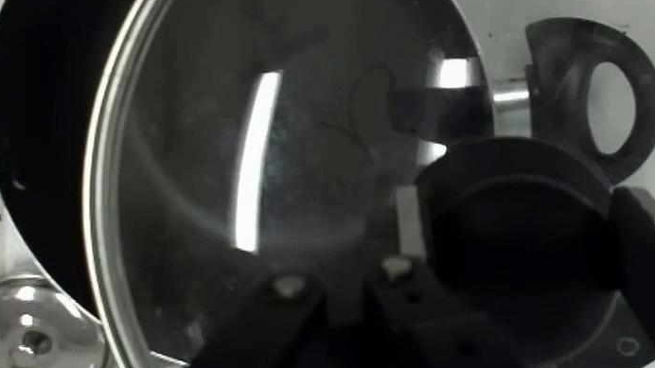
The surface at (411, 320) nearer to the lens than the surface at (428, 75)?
Yes
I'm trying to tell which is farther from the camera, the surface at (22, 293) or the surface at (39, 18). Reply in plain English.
The surface at (22, 293) sits farther back.
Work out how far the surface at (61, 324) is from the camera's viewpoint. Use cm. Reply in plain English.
Depth: 45.1 centimeters.
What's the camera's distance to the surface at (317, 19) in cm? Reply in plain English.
It's roughly 23.5 centimeters from the lens.
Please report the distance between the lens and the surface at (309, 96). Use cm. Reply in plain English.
That's 23.8 centimeters.
